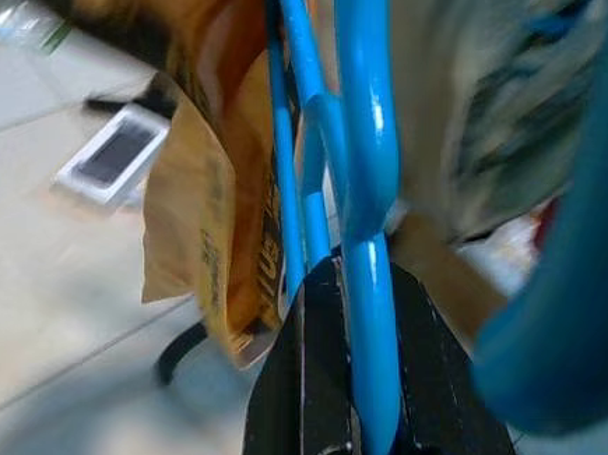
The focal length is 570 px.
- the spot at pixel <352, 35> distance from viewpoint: 7.0cm.
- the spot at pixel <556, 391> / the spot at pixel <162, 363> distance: 86.0cm.
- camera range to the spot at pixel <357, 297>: 7.2cm.
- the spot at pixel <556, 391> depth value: 6.3cm.
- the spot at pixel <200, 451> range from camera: 87.2cm.
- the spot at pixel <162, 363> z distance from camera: 86.6cm.
